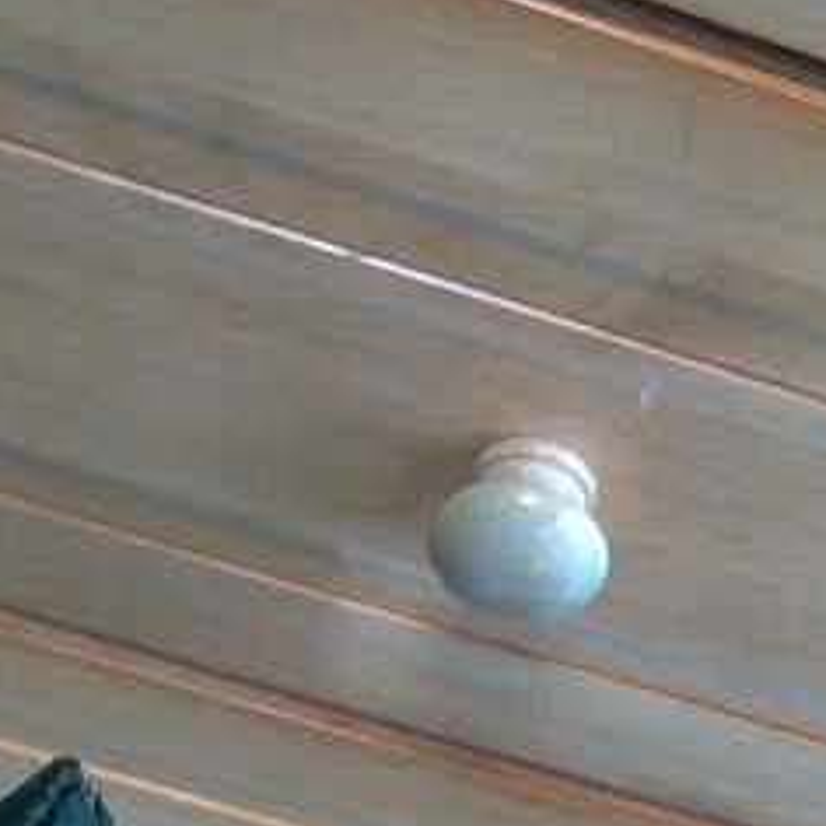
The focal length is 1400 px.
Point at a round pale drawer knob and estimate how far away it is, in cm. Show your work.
Location: (516, 544)
Endpoints: (519, 439), (519, 614)
Size in pixels = 614 - 439 = 175 px
Real size ≈ 2.4 cm
Depth = focal length · real size / size in pixels = 1400 · 2.4 / 175 = 19.2 cm
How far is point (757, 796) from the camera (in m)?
0.248
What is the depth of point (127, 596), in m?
0.239
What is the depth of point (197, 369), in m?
0.199
